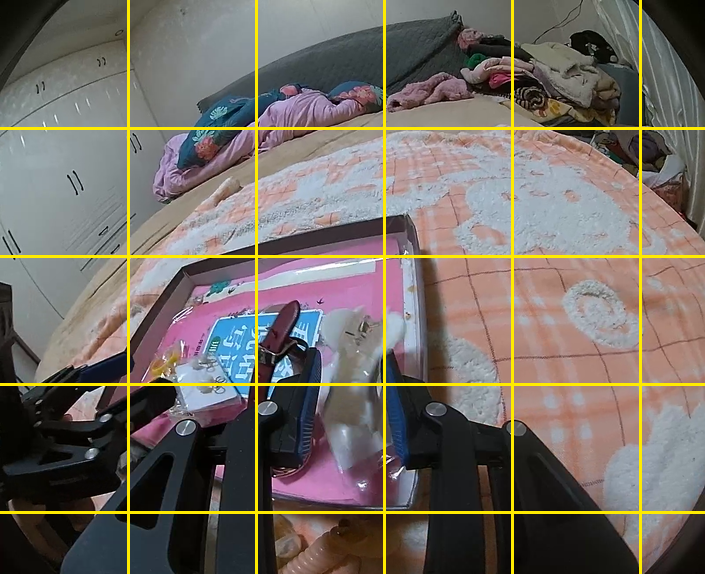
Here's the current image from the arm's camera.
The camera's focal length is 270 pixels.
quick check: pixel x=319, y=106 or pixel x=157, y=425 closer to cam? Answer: Pixel x=157, y=425
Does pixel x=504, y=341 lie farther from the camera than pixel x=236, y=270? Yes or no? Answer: No
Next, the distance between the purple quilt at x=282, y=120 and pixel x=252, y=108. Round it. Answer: Approximately 10 inches
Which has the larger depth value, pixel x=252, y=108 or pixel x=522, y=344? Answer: Pixel x=252, y=108
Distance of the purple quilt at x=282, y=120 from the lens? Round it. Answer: Approximately 46 inches
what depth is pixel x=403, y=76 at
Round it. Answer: Approximately 54 inches
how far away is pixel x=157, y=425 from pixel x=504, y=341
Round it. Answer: Approximately 11 inches
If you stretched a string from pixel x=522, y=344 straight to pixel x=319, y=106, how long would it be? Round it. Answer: Approximately 57 inches
